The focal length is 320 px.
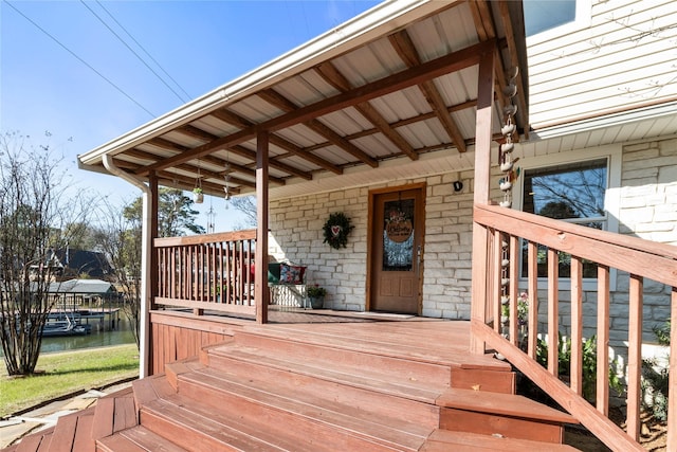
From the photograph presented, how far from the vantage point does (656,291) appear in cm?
311

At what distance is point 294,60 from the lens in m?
2.23

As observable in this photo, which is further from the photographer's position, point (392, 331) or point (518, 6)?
point (392, 331)

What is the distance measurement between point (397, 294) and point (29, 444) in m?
3.97

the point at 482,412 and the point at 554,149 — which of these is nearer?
the point at 482,412

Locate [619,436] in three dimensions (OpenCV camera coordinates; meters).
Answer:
(1.09, 0.82, 1.25)

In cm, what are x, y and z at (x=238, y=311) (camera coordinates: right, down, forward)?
(-101, 87, 325)

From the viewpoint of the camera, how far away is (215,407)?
2119 mm

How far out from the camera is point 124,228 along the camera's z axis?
25.0 feet

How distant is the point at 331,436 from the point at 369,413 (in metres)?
0.25

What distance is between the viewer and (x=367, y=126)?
11.2 ft

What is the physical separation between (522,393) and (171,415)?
2.31 m

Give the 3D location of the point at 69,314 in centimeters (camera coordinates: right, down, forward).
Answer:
(-1190, 393, 1416)

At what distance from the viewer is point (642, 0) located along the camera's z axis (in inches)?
124

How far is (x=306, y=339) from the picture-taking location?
2.39 m

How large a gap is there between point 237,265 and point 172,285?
115cm

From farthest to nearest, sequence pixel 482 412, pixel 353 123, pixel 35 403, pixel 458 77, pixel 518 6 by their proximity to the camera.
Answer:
1. pixel 35 403
2. pixel 353 123
3. pixel 458 77
4. pixel 518 6
5. pixel 482 412

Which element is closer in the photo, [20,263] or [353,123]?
[353,123]

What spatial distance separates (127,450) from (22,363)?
529 centimetres

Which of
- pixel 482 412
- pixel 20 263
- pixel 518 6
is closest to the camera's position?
pixel 482 412

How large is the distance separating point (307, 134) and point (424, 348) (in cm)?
255

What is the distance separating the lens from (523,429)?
1.54 meters

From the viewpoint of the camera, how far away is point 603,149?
3404 millimetres
